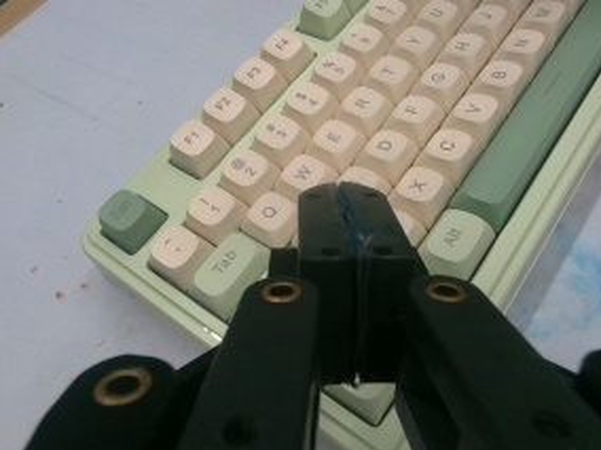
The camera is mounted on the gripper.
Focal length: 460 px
Suppose a detector swapped the horizontal pixel positions of the space bar and the green key at (130, 218), with x growing rightward. Would the x-value it gives the space bar be too small or too large? Format: JSON
=> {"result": "too small"}
If the wrist camera were aimed at the space bar, which way should it pan to aim at the green key at (130, 218), right or left? Format: JSON
=> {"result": "left"}
If the robot kept only the left half of the image, would the part of the keyboard at (439, 100) still be visible? Format: JSON
=> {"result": "no"}
